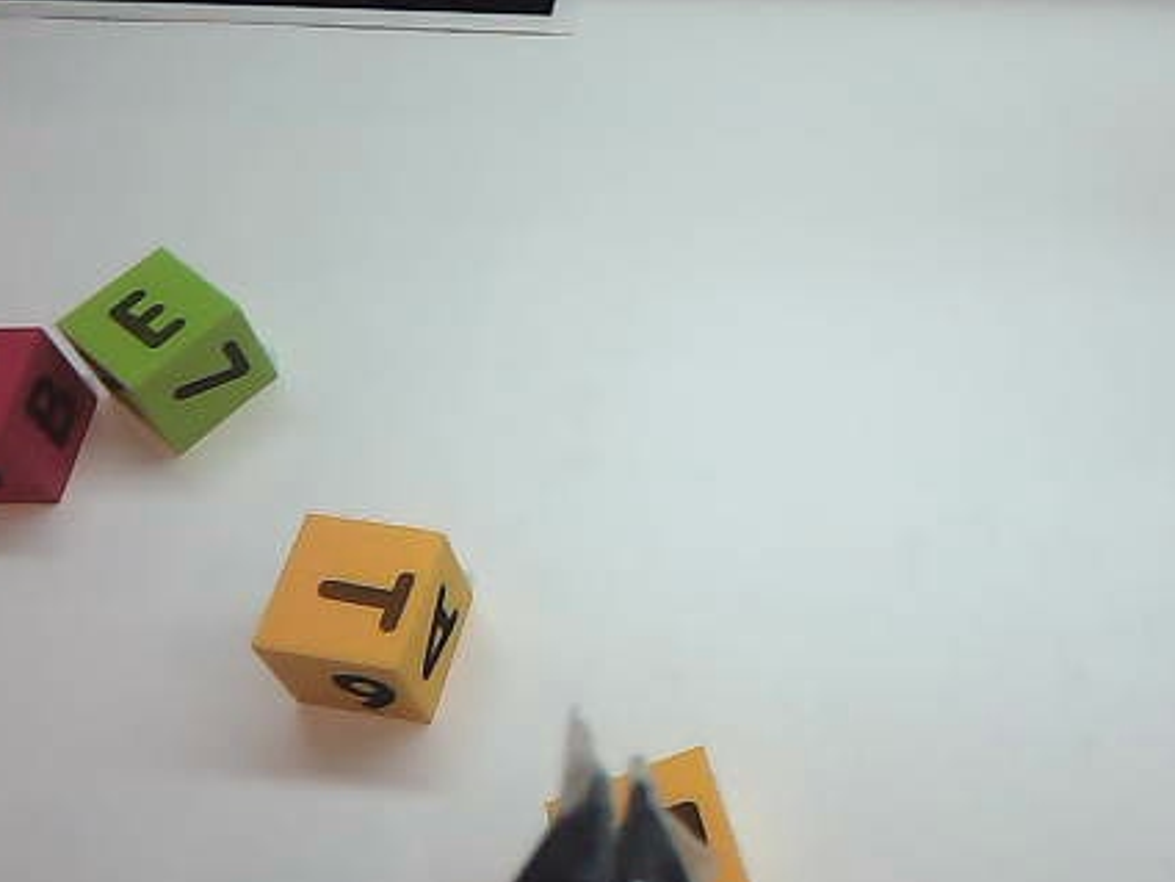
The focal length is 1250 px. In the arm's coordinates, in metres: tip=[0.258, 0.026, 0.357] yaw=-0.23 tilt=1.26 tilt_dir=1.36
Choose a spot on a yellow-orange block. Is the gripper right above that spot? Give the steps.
Yellow-orange block: at (703, 844)
Where the gripper would land: below the image
Offset right in the image ≈ -0.016 m
Offset up in the image ≈ 0.090 m
Image right, in the arm's axes = (cos(yaw), sin(yaw)) = (cos(-0.23), sin(-0.23)) = (0.974, -0.228)
Image up, in the arm's axes = (-sin(yaw), cos(yaw)) = (0.228, 0.974)
Move = offset right × image right + offset up × image up = -0.016 × (0.974, -0.228) + 0.090 × (0.228, 0.974) = (0.005, 0.091) m
New position = tip + move = (0.258, 0.026) + (0.005, 0.091) = (0.263, 0.117) m
Distance to move = √(0.005² + 0.091²) = 0.091 m
Lined up (within 0.02 m)? 0.091 ≥ 0.02, so no
